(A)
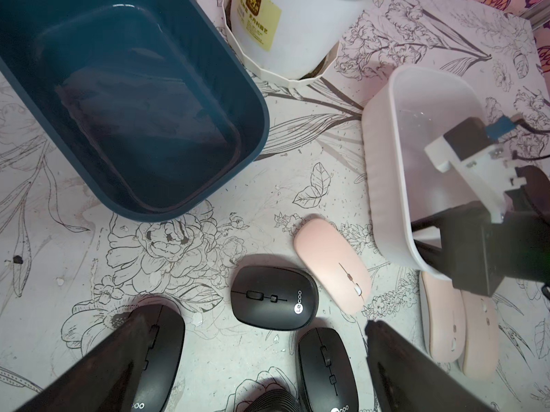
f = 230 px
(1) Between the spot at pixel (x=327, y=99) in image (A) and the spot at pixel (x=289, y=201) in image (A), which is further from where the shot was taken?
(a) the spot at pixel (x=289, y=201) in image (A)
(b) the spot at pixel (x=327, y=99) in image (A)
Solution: b
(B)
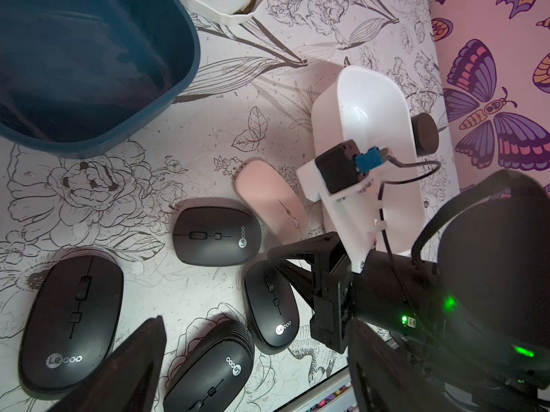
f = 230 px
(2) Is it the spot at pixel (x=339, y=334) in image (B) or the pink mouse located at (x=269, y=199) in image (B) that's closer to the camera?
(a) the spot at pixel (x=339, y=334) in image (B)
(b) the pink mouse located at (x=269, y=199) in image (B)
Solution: a
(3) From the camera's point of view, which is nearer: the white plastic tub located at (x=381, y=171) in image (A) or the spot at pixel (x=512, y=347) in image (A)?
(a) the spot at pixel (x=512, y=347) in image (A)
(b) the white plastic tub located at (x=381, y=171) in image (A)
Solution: b
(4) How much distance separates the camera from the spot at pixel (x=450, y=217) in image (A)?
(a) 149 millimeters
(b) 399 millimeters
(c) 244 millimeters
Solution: c
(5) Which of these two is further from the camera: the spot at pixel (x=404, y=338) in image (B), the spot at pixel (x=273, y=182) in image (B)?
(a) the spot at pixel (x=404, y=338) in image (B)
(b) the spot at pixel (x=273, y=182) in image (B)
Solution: b
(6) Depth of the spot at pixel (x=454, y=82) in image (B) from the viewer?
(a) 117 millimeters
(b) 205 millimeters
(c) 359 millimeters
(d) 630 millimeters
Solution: d
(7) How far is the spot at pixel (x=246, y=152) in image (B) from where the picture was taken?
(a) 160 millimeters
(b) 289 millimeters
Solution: b
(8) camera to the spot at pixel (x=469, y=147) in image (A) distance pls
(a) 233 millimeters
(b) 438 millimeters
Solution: a
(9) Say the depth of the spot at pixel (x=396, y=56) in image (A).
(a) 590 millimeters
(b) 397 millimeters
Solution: b
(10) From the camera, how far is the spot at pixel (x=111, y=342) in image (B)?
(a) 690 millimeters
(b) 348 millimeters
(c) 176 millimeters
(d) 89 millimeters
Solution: c
